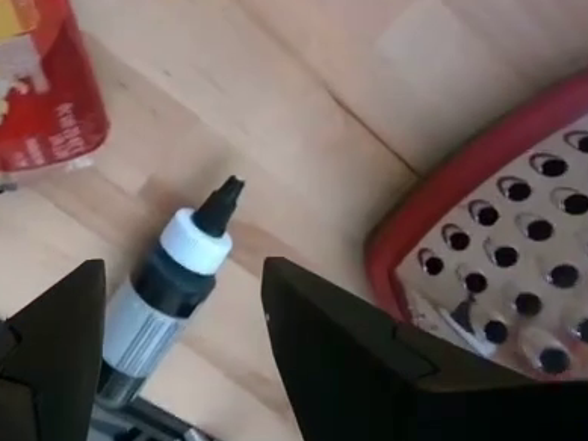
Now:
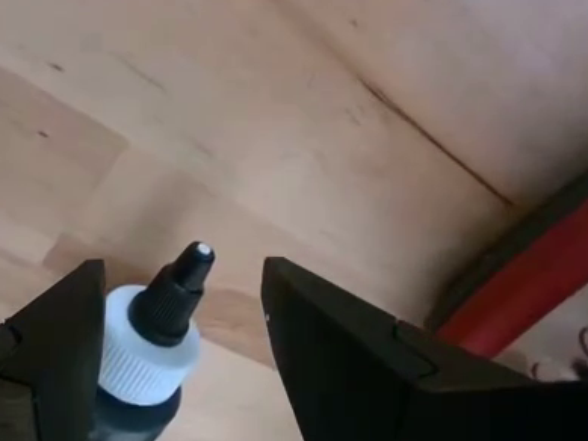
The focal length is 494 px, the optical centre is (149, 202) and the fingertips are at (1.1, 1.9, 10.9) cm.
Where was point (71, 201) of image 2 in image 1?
[162, 153]
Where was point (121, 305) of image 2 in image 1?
[186, 214]
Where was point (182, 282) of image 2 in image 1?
[225, 197]
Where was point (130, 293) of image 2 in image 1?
[191, 209]
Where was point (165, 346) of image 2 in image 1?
[211, 239]
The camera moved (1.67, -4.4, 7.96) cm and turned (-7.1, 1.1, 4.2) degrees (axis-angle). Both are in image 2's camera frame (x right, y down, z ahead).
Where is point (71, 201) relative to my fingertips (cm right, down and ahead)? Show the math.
Same point in image 1: (162, 153)
Lens distortion: small
Corrected for the turn = (162, 153) rotated by (7.1, -1.1, -4.2) degrees = (147, 90)
Parallax in y = 90 - 201 = -111 px
Pixels from centre = 90 - 202 = -112 px
Depth = (focal length * move down - pixels from centre * move ahead) / parallax = (494 * (-4.4) - (-112) * 7.96) / (-111) = (-2173.6 - (-891.52)) / (-111) = -1282.08 / (-111) = 11.6 cm
Right of the camera = (x - centre x) * depth / focal length = (71 - 149) * 11.6 / 494 = -1.8 cm
Down from the camera = (y - centre y) * depth / focal length = (201 - 202) * 11.6 / 494 = 0.0 cm
From the fingertips = (right, down, depth) - fingertips = (-1.8, 0.0, 11.6) - (1.1, 1.9, 10.9) = (-2.9, -1.9, 0.7) cm
Would the fingertips close on that exact spot? maybe
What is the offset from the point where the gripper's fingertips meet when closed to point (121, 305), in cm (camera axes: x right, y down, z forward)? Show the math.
Same point in image 1: (186, 214)
Lens distortion: small
Corrected for the turn = (186, 214) rotated by (7.1, -1.1, -4.2) degrees = (175, 150)
Parallax in y = 150 - 305 = -155 px
Pixels from centre = 150 - 202 = -52 px
Depth = (focal length * move down - pixels from centre * move ahead) / parallax = (494 * (-4.4) - (-52) * 7.96) / (-155) = (-2173.6 - (-413.92)) / (-155) = -1759.68 / (-155) = 11.4 cm
Right of the camera = (x - centre x) * depth / focal length = (121 - 149) * 11.4 / 494 = -0.6 cm
Down from the camera = (y - centre y) * depth / focal length = (305 - 202) * 11.4 / 494 = 2.4 cm
From the fingertips = (right, down, depth) - fingertips = (-0.6, 2.4, 11.4) - (1.1, 1.9, 10.9) = (-1.7, 0.5, 0.5) cm
Would the fingertips close on that exact spot? yes
